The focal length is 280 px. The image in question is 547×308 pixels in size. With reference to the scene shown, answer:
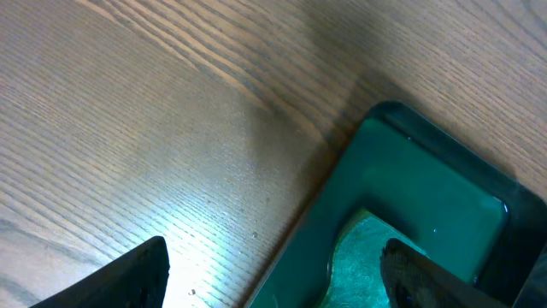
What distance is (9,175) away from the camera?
9.02 inches

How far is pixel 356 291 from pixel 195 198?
0.16m

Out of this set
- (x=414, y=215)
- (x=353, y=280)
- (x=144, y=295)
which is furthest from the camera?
(x=414, y=215)

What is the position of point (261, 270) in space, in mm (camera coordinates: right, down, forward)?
(-12, 103, 245)

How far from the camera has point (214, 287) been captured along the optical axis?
0.790 ft

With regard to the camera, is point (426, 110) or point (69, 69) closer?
point (69, 69)

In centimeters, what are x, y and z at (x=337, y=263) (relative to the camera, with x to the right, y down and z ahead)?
(5.1, 9.0, 23.0)

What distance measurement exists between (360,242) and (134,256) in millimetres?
191

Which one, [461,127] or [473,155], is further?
[461,127]

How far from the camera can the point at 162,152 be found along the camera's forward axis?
0.24 metres

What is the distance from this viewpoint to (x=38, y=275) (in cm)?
22.8

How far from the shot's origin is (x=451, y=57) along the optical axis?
270mm

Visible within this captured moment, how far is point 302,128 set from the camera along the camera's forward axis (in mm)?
254

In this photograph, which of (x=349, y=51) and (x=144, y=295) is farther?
(x=349, y=51)

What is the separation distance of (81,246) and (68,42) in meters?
0.18

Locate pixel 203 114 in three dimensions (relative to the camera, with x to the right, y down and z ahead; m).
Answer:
(-0.064, -0.036, 0.246)

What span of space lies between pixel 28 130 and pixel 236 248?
20.3cm

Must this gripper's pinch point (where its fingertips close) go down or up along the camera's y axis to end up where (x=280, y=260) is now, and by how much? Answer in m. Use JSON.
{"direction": "down", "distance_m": 0.060}

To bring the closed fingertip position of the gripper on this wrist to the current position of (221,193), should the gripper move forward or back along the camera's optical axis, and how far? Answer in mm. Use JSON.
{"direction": "forward", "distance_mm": 150}

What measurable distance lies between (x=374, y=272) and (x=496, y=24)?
0.27m

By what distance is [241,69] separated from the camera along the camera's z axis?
0.824ft

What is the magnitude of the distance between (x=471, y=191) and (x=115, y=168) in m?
0.33

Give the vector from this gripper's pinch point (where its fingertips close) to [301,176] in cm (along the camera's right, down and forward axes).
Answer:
(2.4, -1.4, 15.7)

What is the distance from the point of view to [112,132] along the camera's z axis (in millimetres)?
238

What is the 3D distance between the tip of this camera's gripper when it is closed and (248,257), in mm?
161

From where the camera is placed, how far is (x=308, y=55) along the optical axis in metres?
0.26

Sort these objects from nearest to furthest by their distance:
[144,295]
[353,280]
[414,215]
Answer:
[144,295] < [353,280] < [414,215]
